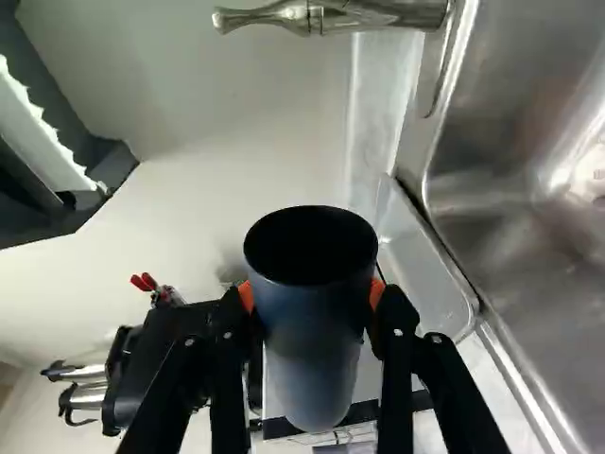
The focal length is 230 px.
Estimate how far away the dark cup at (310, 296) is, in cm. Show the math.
Physical size ≈ 15.0 cm
Endpoints: (310, 206), (310, 430)
Apparent size = 430 - 206 = 224 px
Depth = focal length · physical size / apparent size = 230 · 15.0 / 224 = 15.4 cm
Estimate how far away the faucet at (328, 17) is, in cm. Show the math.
Physical size ≈ 26.2 cm
Endpoints: (212, 17), (445, 17)
Apparent size = 445 - 212 = 233 px
Depth = focal length · physical size / apparent size = 230 · 26.2 / 233 = 25.9 cm
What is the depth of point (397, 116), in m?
0.424
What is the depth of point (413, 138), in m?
0.390
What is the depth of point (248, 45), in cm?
35.1
